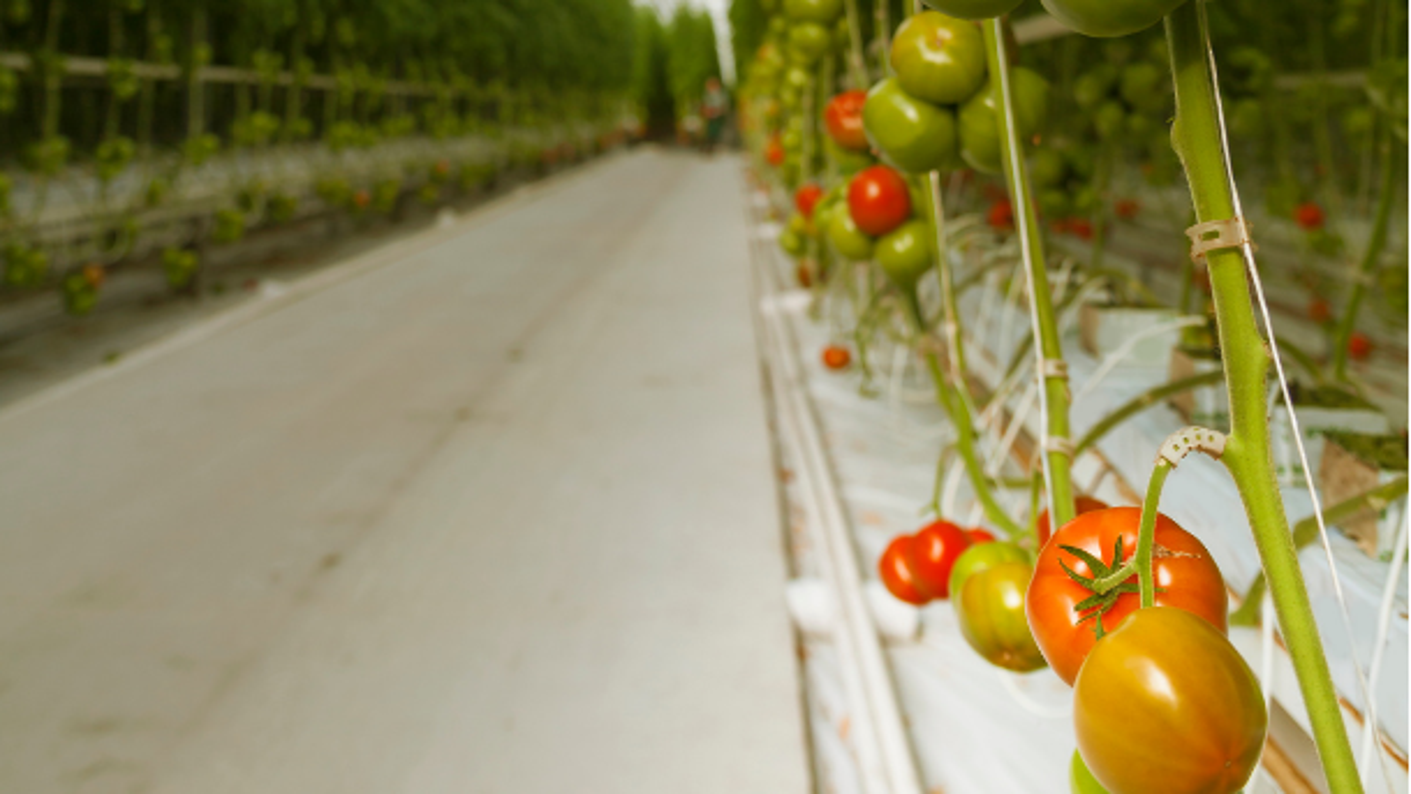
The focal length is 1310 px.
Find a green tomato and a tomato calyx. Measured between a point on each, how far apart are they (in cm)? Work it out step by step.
Green tomato: at (998, 616), depth ~ 70.1 cm
Tomato calyx: at (1102, 584), depth ~ 48.7 cm
Offset across the image ~ 4.9 cm
Depth offset = 70.1 - 48.7 = 21.4 cm
Distance = sqrt(offset across the image**2 + depth offset**2) = sqrt(4.9**2 + 21.4**2) = 22.0 cm
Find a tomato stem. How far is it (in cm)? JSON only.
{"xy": [1039, 292], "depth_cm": 69.7}
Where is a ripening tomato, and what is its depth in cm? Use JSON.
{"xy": [1102, 545], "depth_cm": 52.8}
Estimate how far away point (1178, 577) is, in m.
0.512
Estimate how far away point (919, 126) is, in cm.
83.5
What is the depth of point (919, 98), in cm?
83.8
